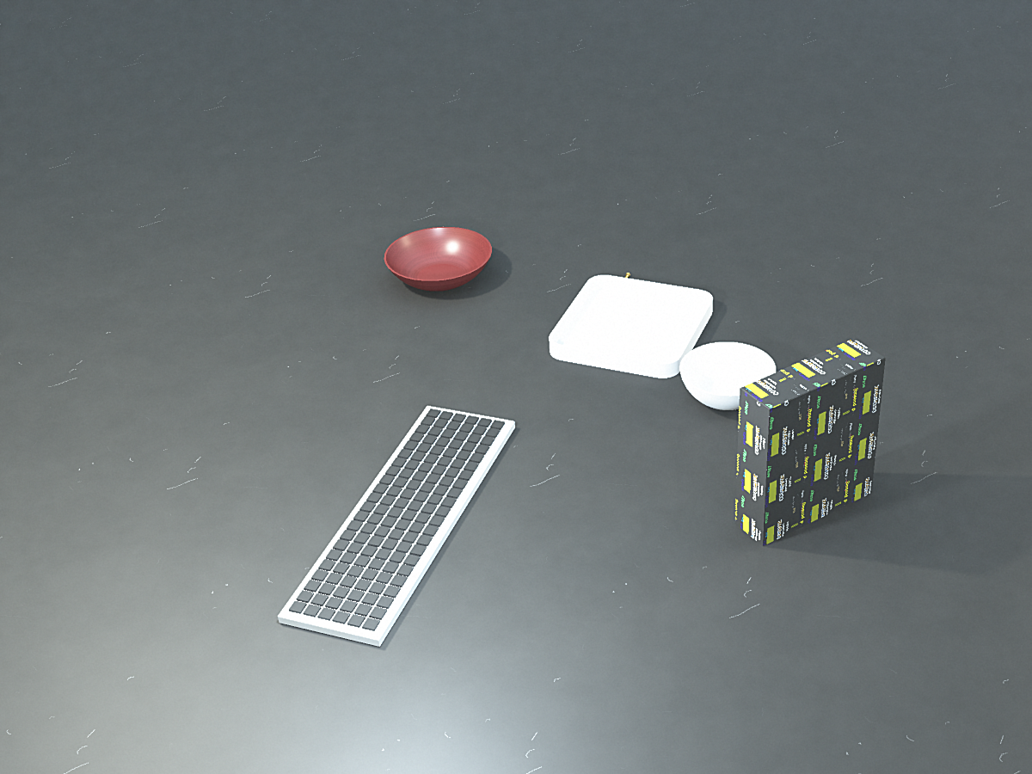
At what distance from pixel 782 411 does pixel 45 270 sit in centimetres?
135.0

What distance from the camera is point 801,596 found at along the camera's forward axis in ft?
5.530

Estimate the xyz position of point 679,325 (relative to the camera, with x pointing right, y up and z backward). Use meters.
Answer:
(0.244, 0.091, -2.167)

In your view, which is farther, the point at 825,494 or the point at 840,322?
the point at 840,322

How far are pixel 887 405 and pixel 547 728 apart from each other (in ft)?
2.375

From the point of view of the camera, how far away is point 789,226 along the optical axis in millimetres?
2397

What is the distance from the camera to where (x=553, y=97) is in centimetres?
287.5

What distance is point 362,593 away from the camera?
1709 mm

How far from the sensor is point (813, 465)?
1.737 m

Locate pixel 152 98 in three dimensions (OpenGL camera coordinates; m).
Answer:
(-0.746, 0.593, -2.992)

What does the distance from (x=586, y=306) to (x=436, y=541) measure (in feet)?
1.901

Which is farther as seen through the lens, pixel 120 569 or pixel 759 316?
pixel 759 316

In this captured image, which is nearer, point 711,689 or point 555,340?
point 711,689

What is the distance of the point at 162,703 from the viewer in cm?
160.8

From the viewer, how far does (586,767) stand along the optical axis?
1499mm

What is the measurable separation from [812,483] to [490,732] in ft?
1.648

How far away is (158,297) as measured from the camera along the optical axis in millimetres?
2332
